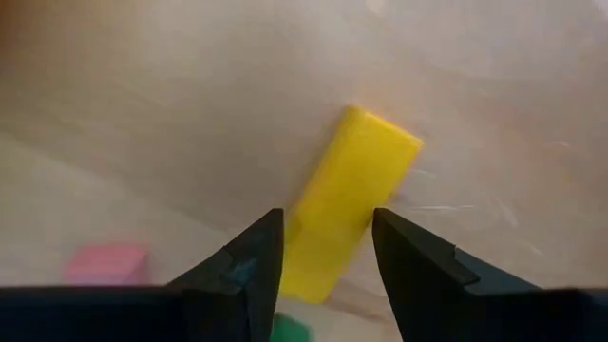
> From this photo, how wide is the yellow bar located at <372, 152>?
To fit around the yellow bar located at <372, 152>, the fingers should spread 0.026 metres.
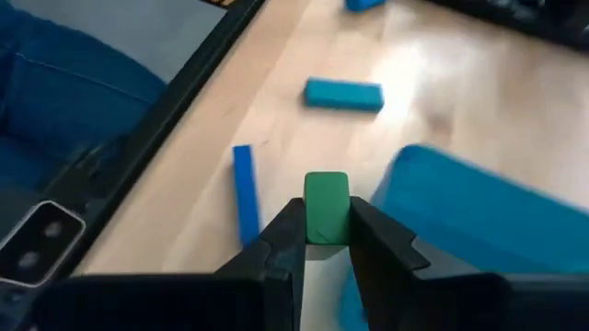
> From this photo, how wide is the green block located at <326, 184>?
To fit around the green block located at <326, 184>, the fingers should spread 0.014 metres.
